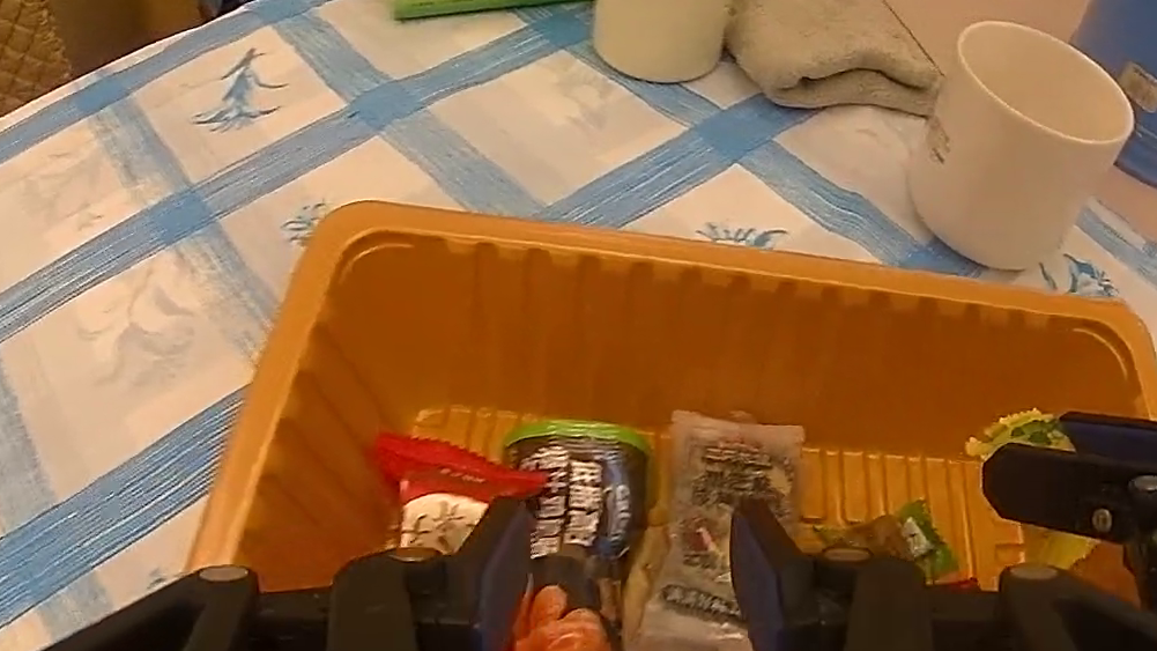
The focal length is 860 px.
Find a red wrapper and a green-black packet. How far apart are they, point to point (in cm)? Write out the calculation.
Red wrapper: pixel (437, 472), depth ≈ 23.8 cm
Green-black packet: pixel (576, 489), depth ≈ 25.0 cm
Gap across the image ≈ 3.9 cm
Depth gap = 25.0 − 23.8 = 1.2 cm
Total distance = √(gap across the image² + depth gap²) = √(3.9² + 1.2²) = 4.1 cm
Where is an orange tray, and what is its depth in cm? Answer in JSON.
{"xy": [714, 258], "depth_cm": 25.7}
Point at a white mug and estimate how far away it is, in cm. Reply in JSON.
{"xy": [1021, 165], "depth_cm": 31.4}
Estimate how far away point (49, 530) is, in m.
0.236
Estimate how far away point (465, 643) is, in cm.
9.4
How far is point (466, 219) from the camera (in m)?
0.258
